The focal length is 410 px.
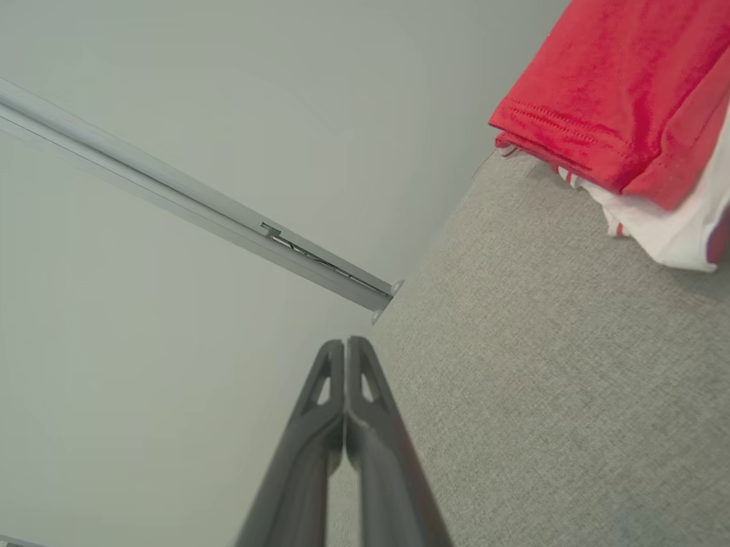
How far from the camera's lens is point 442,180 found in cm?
71.5

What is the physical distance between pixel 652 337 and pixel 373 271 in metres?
0.605

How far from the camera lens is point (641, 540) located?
0.131 meters

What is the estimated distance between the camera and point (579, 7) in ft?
0.754

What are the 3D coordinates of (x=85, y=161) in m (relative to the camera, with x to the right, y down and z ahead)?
(-0.434, -0.174, 0.617)

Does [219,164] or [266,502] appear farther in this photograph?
[219,164]

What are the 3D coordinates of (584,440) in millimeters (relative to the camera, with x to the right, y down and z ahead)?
(88, 67, 163)

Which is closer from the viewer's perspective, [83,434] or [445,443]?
[445,443]

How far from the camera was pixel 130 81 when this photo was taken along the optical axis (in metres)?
0.590

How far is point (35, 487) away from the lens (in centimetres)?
81.6

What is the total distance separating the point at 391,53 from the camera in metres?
0.631

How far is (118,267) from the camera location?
68.1 centimetres

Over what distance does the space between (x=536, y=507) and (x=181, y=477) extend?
36.95 inches

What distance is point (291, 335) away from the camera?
2.574 feet

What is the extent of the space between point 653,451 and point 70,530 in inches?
48.65

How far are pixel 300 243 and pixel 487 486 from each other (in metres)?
0.578

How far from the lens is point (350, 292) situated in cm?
77.3

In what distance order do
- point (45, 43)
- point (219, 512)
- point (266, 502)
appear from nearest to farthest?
1. point (266, 502)
2. point (45, 43)
3. point (219, 512)

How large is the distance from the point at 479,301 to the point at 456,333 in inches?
1.03

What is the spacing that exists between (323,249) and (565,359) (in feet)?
1.873

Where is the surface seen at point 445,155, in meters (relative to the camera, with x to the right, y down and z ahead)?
(0.129, -0.193, 0.699)

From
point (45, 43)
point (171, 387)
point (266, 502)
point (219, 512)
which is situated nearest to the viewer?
point (266, 502)

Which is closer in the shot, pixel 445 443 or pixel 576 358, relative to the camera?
pixel 576 358
